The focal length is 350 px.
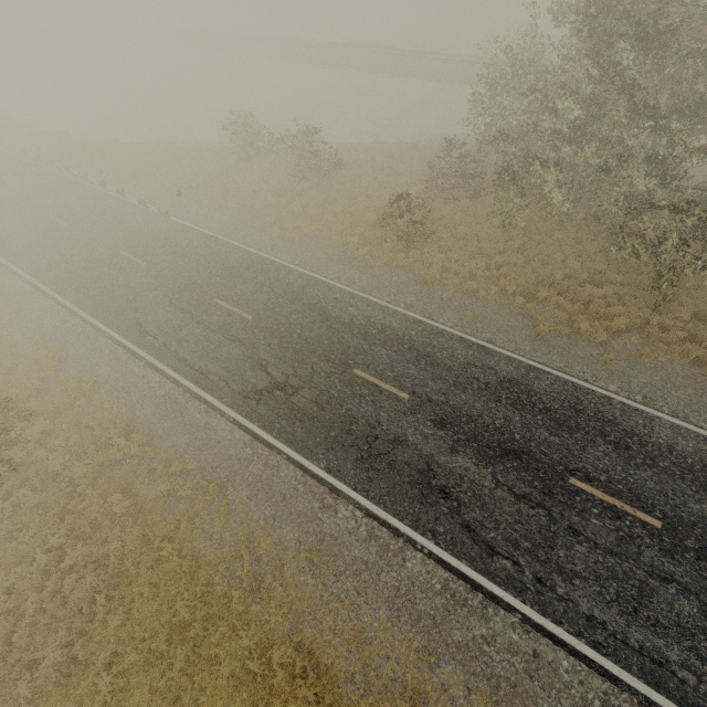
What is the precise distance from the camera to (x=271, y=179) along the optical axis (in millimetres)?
22312

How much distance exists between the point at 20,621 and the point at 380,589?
9182mm

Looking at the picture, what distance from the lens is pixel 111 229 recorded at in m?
20.0

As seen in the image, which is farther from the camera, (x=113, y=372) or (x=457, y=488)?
(x=113, y=372)

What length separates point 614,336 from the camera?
13398 millimetres

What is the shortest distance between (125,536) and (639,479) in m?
14.6

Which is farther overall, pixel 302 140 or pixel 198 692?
pixel 302 140

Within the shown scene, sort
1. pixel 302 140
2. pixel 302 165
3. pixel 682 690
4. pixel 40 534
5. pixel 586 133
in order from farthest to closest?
pixel 302 165 > pixel 302 140 > pixel 586 133 > pixel 40 534 > pixel 682 690

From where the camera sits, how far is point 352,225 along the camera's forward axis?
1911 centimetres

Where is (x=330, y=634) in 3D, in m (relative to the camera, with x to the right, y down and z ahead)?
(-0.55, 6.80, 8.55)

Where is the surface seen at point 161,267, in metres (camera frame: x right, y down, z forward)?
(-9.45, -4.22, 17.42)

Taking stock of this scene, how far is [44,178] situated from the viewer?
24.7m

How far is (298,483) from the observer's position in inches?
425

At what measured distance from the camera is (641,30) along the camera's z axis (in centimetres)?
986

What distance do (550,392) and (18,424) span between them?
18.6 meters

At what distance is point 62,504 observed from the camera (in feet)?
35.6

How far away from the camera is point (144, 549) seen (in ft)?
33.3

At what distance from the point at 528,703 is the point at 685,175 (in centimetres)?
1601

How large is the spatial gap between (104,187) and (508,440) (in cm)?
2708

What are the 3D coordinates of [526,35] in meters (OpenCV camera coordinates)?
(8.01, -14.71, 16.38)

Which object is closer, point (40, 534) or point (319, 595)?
point (319, 595)

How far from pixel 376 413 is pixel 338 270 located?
799cm

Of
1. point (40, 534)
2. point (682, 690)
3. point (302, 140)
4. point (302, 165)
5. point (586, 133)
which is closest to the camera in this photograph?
point (682, 690)
